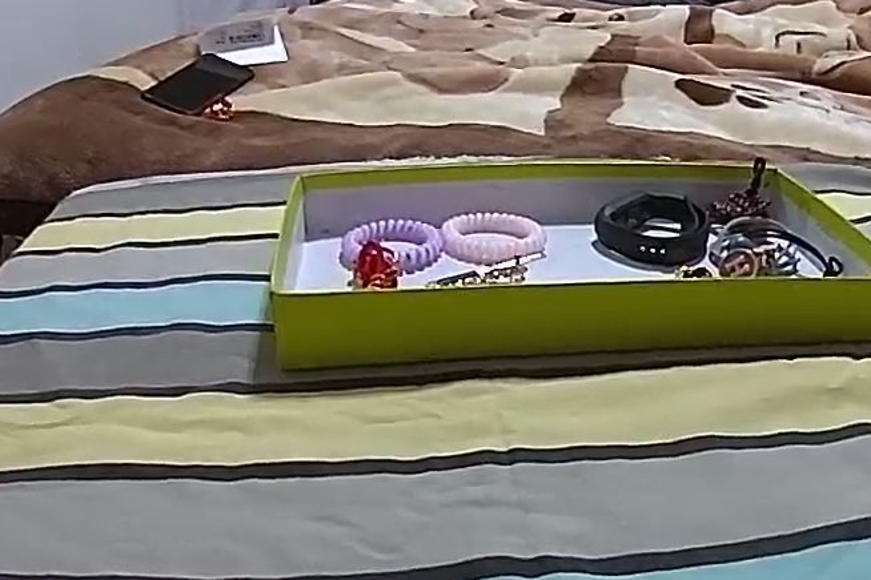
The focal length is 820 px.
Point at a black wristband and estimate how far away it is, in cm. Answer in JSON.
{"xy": [667, 246], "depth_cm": 39.2}
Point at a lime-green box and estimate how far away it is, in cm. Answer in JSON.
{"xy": [578, 299], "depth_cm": 31.5}
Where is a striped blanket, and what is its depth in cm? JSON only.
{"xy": [89, 522], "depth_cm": 24.0}
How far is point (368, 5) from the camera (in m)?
1.394
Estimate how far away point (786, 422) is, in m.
0.293
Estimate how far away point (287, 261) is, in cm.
35.4
